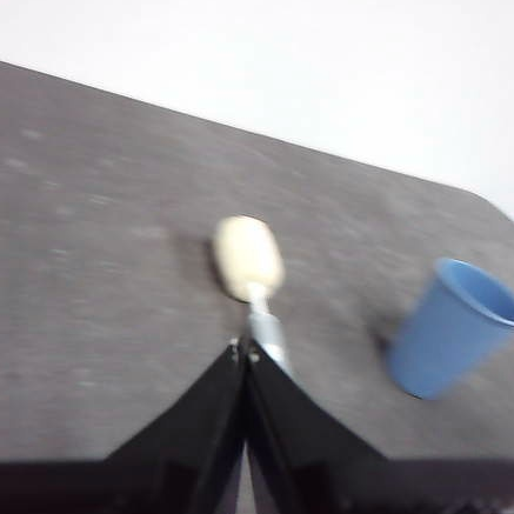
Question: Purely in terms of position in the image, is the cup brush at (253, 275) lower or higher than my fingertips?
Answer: Higher.

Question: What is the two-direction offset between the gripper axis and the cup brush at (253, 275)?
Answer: 0.8 centimetres right and 11.1 centimetres down.

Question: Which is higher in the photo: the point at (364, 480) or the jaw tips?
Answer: The jaw tips.

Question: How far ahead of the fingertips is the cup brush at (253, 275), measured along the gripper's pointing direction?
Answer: 30.9 centimetres forward.

